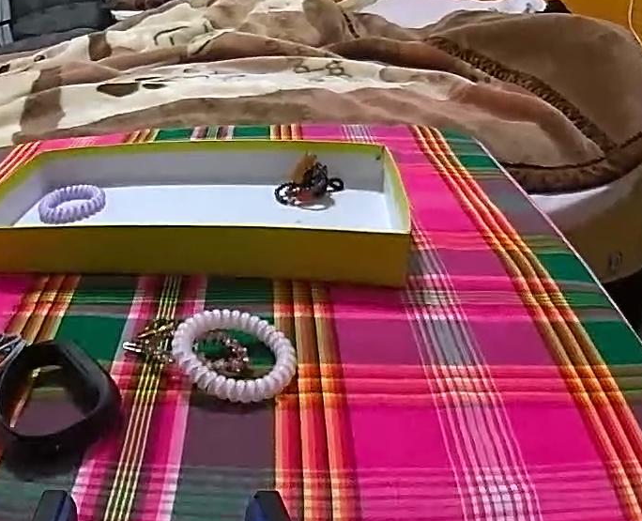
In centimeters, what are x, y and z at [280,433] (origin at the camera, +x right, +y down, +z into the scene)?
(-1.5, 6.9, 22.4)

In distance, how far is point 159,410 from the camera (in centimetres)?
22.9

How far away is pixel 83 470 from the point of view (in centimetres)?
19.7

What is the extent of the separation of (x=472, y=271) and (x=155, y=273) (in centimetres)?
18.8

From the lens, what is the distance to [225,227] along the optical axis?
30.6cm

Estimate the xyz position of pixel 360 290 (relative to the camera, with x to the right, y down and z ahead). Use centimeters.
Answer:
(2.2, 1.6, 32.0)

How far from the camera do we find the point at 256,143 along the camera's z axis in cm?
43.8

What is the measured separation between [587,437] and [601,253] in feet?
2.32

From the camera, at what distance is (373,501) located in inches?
7.72

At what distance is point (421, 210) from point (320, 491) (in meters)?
0.26

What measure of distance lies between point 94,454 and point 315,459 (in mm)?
88

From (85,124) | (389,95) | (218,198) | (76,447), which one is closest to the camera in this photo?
(76,447)

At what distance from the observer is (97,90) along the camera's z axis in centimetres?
93.3

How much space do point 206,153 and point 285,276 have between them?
165 mm

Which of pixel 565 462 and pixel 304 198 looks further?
pixel 304 198

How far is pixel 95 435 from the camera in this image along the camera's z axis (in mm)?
209

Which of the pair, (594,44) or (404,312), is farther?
(594,44)

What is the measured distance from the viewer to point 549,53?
36.53 inches

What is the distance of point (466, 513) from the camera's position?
194 mm

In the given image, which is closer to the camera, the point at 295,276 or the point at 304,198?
the point at 295,276

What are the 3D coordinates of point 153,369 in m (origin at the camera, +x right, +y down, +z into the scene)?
(-0.076, 0.050, 0.254)

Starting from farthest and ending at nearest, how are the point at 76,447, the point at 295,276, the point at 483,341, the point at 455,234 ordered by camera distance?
the point at 455,234 → the point at 295,276 → the point at 483,341 → the point at 76,447

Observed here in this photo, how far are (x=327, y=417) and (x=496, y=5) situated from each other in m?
1.67
